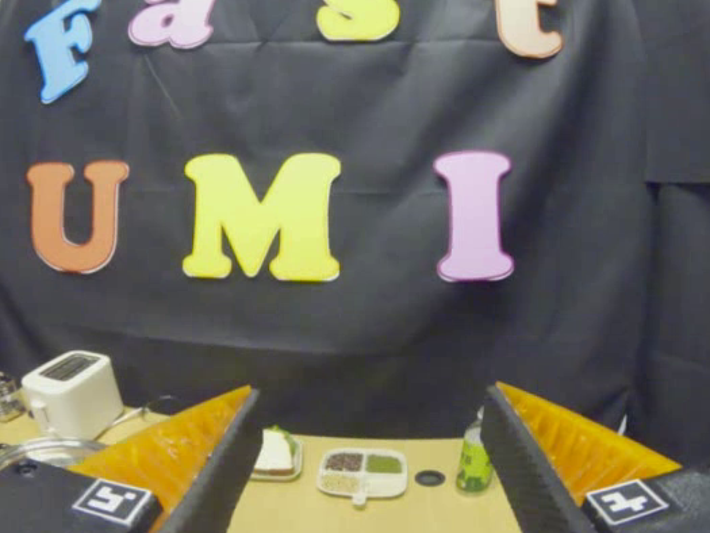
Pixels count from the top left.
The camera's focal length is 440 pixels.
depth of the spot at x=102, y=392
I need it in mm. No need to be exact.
787 millimetres.
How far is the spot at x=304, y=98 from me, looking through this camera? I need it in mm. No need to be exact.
886 millimetres.
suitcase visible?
No.
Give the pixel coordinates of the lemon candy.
I can't see the lemon candy here.
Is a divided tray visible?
Yes.
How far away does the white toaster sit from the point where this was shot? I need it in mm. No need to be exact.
682 millimetres.
